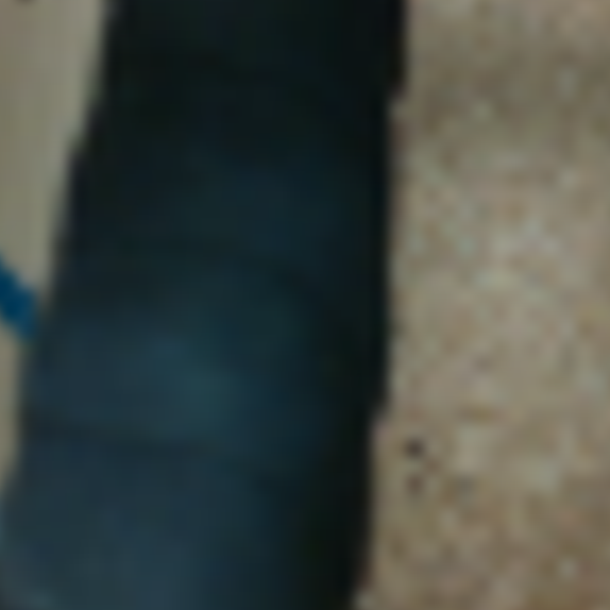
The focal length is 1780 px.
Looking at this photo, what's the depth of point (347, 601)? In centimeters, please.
14.0 centimeters
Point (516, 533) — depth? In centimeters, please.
29.2 centimeters
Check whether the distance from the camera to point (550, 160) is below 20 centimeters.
no
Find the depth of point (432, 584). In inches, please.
11.6 inches
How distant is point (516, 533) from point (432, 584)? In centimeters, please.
1.6 centimeters
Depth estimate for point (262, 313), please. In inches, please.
5.6 inches
